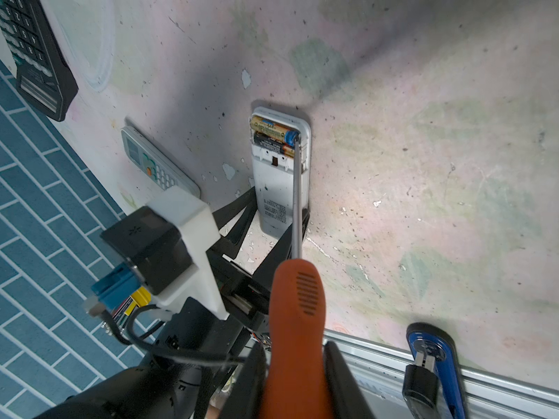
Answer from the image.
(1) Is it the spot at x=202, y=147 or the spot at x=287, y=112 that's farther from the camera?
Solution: The spot at x=202, y=147.
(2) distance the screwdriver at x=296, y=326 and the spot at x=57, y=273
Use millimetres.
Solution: About 722 mm.
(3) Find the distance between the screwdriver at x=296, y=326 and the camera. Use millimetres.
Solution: About 78 mm.
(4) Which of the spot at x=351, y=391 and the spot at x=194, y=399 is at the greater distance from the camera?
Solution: The spot at x=194, y=399.
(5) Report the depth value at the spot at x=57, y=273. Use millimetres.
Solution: About 569 mm.
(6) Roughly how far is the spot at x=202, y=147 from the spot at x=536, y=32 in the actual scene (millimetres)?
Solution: About 264 mm.
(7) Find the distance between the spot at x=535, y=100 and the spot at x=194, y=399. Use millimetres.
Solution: About 269 mm.
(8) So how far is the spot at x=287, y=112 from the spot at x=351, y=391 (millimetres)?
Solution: About 171 mm.
